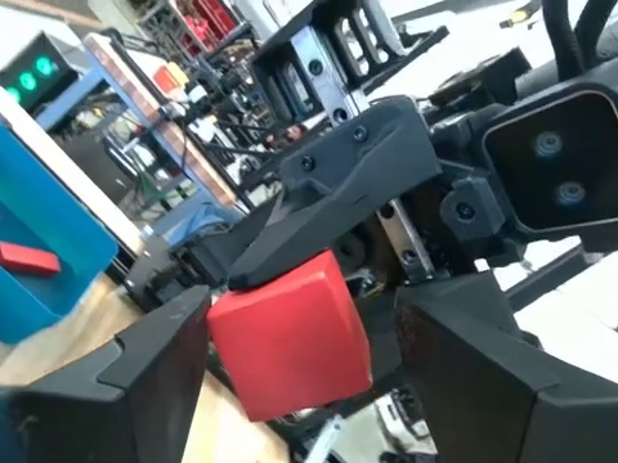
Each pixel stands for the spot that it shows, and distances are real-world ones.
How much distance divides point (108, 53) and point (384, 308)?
156.2 centimetres

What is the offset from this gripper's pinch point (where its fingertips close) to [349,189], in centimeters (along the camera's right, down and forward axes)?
(1.2, -3.3, 2.6)

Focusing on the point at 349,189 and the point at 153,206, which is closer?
the point at 349,189

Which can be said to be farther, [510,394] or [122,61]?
[122,61]

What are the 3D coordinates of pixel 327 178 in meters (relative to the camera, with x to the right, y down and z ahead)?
(0.007, -0.020, 0.162)

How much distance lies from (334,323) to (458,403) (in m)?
0.03

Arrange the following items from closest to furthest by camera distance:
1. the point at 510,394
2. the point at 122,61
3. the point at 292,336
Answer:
1. the point at 510,394
2. the point at 292,336
3. the point at 122,61

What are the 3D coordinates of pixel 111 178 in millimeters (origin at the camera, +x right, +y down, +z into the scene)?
(-1078, -292, 2189)

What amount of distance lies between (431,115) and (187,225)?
1541 mm

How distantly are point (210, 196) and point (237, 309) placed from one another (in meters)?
1.52

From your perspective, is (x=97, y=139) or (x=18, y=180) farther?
(x=97, y=139)

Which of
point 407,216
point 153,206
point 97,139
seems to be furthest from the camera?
point 153,206

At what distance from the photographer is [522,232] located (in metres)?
0.17

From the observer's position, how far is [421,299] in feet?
0.32

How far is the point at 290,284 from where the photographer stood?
0.343 feet

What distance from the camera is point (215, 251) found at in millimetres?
597

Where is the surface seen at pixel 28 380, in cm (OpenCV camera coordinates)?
(-26.6, 14.1, 37.0)

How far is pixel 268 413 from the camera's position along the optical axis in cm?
10.4

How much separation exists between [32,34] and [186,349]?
3.99 m

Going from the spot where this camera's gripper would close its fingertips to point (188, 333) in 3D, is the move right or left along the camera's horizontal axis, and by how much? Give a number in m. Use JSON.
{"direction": "left", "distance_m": 0.025}

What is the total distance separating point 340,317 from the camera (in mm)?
102

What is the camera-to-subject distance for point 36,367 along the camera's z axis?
386 mm

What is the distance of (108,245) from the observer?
1.691 ft

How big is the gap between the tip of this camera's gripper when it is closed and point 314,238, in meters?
0.03

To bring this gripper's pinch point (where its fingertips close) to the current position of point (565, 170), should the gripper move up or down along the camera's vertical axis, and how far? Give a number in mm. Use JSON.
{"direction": "up", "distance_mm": 42}

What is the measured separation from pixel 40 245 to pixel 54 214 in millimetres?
42

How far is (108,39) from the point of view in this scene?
1471 millimetres
